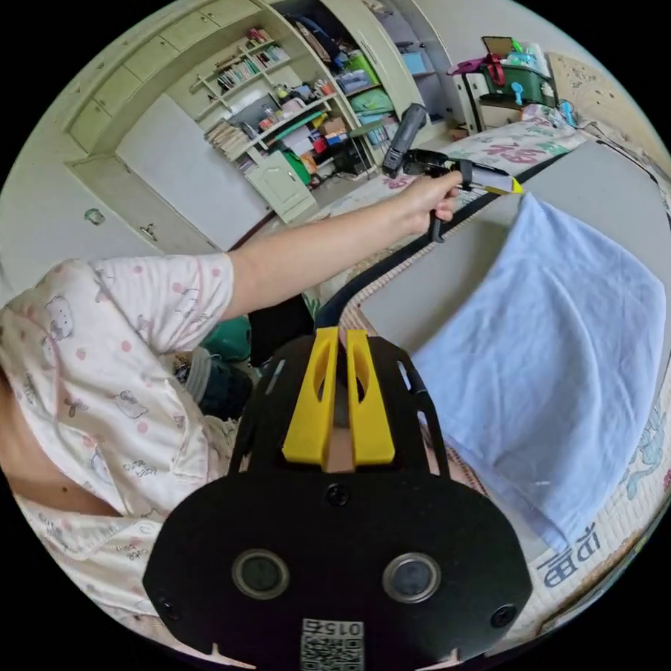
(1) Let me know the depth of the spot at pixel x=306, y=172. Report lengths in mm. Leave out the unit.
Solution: 3171
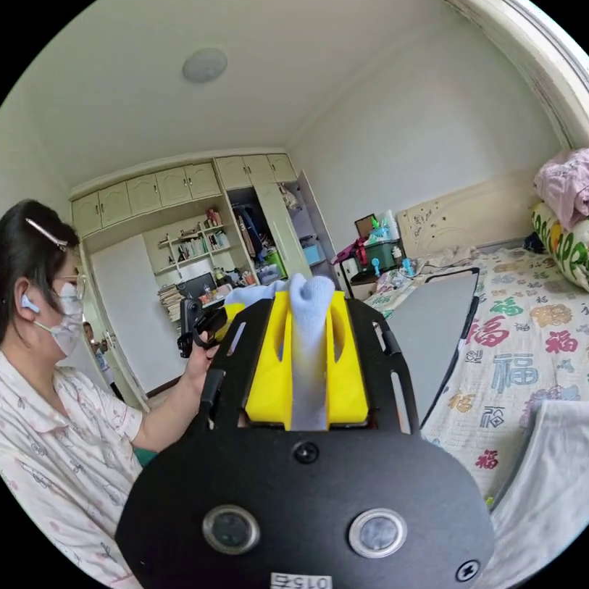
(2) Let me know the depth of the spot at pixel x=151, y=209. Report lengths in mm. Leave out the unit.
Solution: 3614
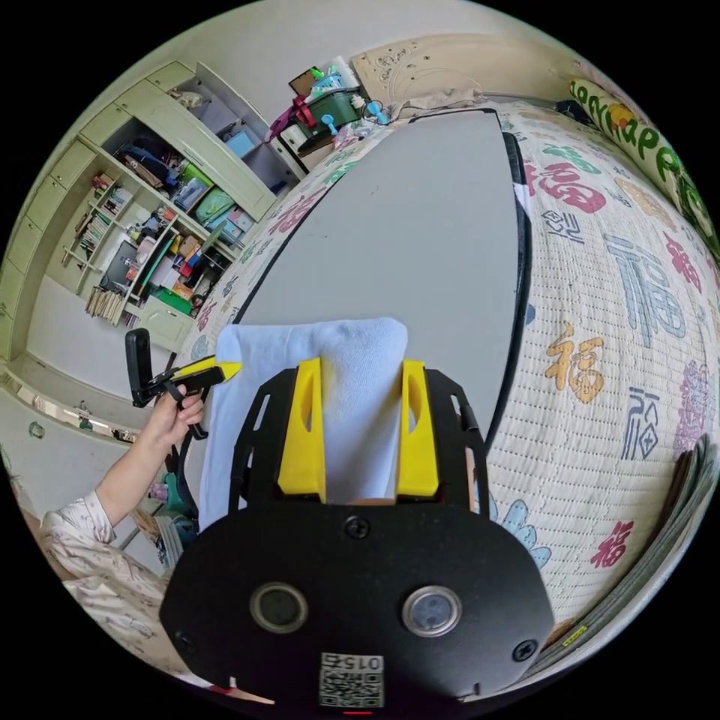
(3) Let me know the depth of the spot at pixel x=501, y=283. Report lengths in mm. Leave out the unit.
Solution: 281
